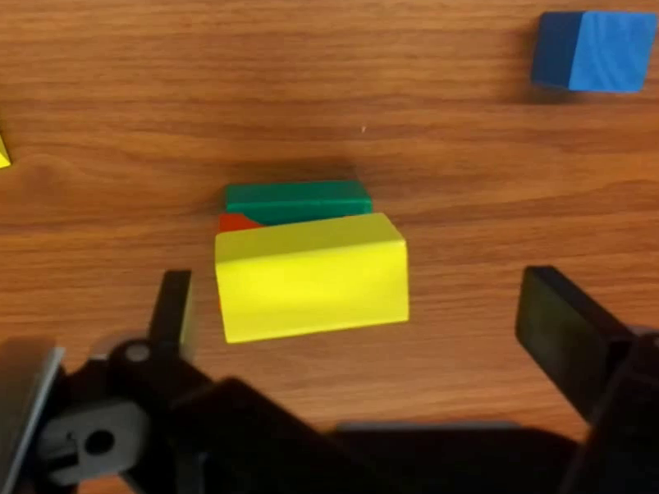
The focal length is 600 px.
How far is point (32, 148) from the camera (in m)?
0.262
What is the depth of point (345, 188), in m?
0.257
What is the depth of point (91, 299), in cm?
28.6
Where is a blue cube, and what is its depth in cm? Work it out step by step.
Location: (603, 52)
Edge pixels: (592, 92), (595, 10)
Apparent size = √((595 - 592)² + (92 - 10)²) = 82 px
True size ≈ 3.0 cm
Depth = focal length × true size / apparent size = 600 × 3.0 / 82 = 22.0 cm
